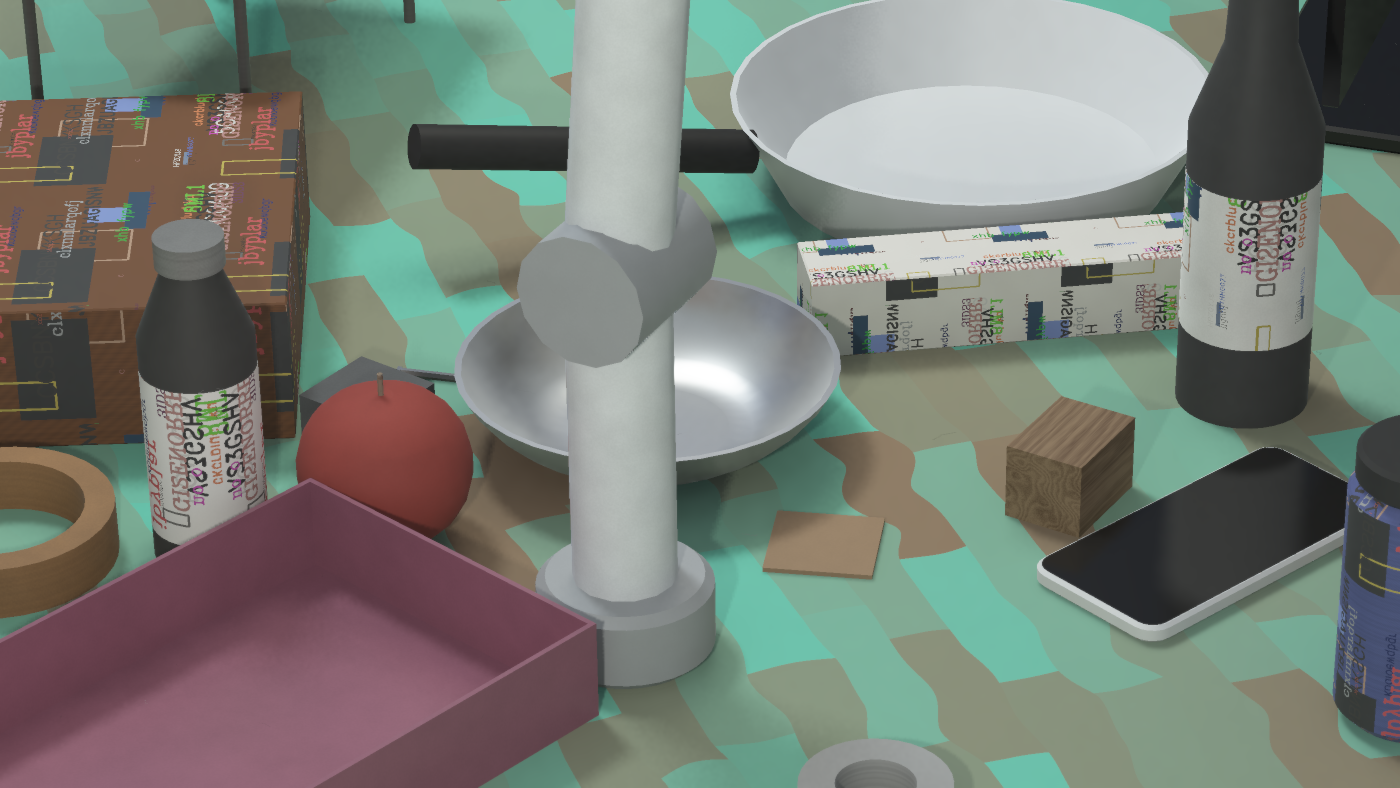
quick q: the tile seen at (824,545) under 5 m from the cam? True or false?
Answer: true
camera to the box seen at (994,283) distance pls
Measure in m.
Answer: 2.01 m
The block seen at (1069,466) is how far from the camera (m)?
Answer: 1.87 m
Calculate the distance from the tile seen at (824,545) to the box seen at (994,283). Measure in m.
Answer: 0.20 m
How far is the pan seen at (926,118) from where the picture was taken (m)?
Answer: 2.22 m
